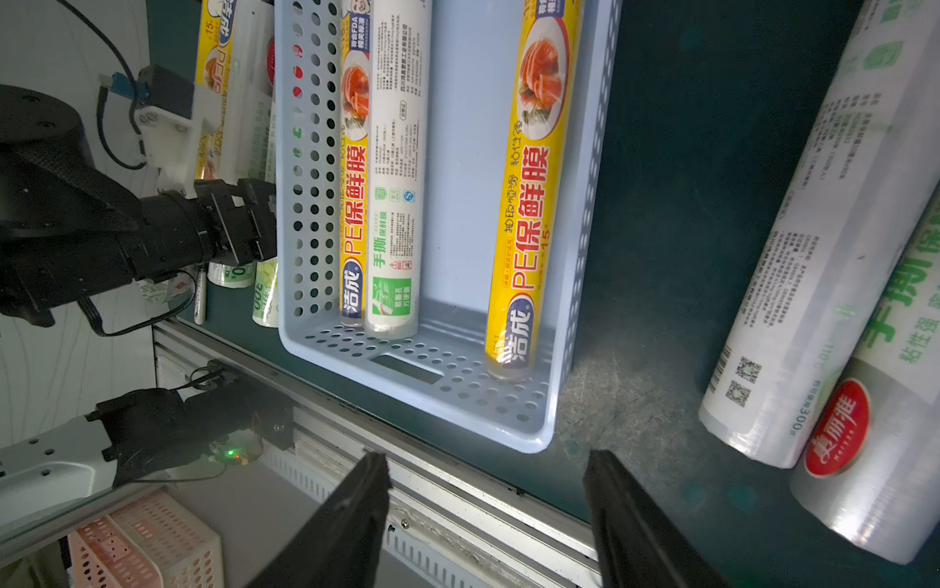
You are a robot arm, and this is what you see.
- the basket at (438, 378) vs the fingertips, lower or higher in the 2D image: Higher.
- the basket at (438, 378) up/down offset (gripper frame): Down 8.5 cm.
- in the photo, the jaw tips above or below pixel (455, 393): Below.
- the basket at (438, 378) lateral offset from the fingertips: Left 3.0 cm.
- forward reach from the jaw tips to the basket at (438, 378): 13.8 cm.
